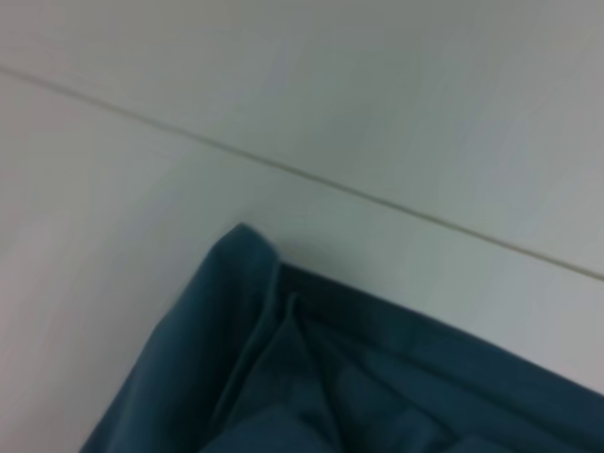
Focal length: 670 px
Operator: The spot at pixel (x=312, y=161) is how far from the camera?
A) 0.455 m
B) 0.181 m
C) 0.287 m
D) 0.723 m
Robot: A
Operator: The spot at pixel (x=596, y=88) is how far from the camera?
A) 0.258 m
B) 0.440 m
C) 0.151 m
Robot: B
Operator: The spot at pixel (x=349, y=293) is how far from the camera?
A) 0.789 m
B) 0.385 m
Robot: B
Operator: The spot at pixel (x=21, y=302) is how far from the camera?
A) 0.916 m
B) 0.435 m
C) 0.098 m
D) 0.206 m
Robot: B
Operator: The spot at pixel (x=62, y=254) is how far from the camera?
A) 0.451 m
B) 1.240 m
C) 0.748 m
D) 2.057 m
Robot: A
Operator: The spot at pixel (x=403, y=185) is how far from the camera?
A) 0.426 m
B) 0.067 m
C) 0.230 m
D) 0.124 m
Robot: A
